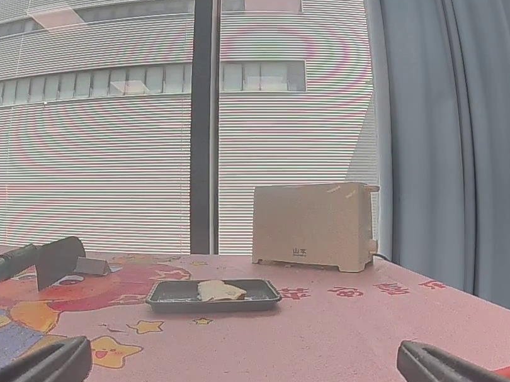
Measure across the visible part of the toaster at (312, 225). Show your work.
Real size ≈ 22.9 cm
Endpoints: (253, 224), (371, 227)
Size in the image = √((371 - 253)² + (227 - 224)²) = 118 px
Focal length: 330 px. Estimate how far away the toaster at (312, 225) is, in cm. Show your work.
Distance from the camera = focal length · real size / size in the image = 330 · 22.9 / 118 = 64.0 cm
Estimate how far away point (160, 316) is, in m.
0.337
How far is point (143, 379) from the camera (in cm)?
20.4
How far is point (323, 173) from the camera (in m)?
1.094
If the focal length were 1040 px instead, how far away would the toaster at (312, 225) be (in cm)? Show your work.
Distance from the camera = focal length · real size / size in the image = 1040 · 22.9 / 118 = 201.8 cm
